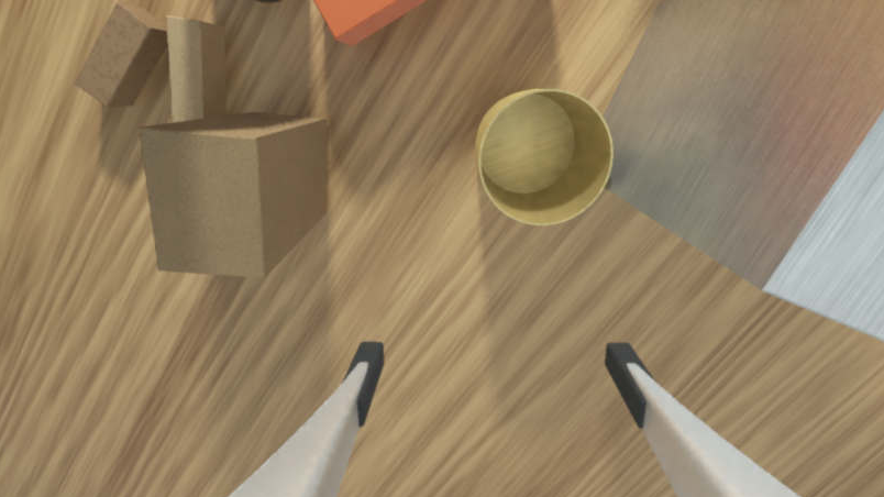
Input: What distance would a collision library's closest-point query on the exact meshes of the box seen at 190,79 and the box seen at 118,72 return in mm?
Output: About 12 mm.
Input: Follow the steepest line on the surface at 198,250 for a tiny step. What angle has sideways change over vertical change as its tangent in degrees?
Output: About 90 degrees.
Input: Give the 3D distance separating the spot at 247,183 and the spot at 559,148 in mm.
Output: About 215 mm.
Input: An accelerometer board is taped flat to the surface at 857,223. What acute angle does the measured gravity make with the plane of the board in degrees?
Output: About 90 degrees.
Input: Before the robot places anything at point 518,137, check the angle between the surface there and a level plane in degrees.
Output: About 0 degrees.
